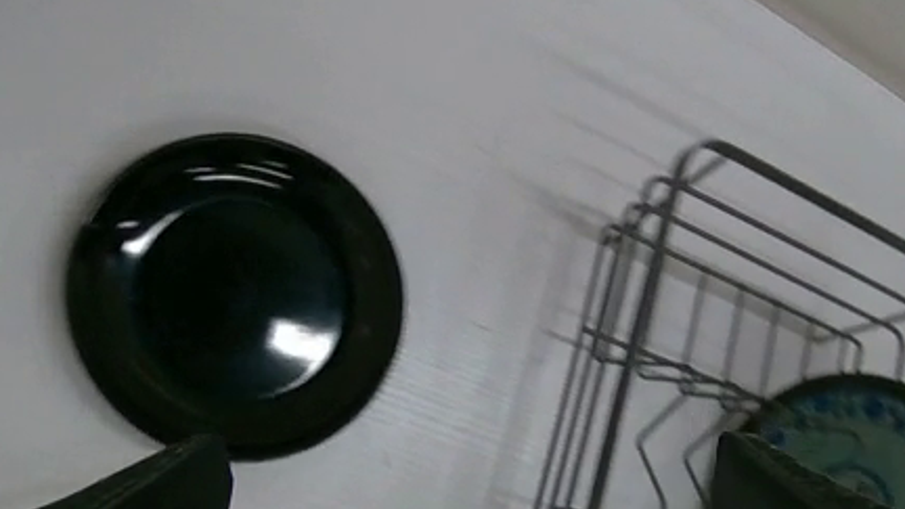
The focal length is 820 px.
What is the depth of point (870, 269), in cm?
57.7
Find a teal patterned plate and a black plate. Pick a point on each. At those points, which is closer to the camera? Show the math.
Teal patterned plate: at (866, 432), depth: about 45.5 cm
Black plate: at (237, 288), depth: about 38.0 cm
Compare the depths: 38.0 < 45.5
Closer: black plate
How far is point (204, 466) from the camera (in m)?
0.137
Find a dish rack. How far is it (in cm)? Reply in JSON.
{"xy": [736, 285], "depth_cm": 52.0}
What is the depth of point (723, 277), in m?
0.516
